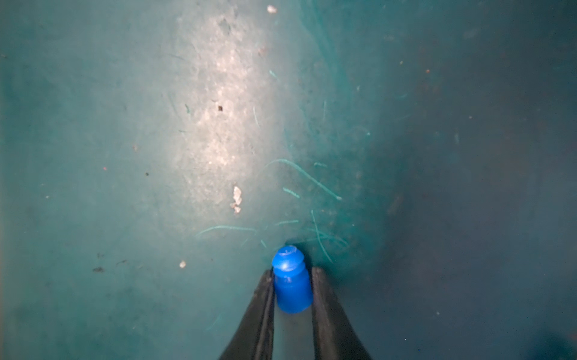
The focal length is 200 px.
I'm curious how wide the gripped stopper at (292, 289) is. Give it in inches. 0.6 in wide.
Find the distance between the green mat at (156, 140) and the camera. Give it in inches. It's roughly 3.7 in from the lens.
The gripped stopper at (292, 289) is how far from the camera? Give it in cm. About 8.5 cm.
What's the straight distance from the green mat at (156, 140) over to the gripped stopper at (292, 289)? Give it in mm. Roughly 88 mm in a straight line.
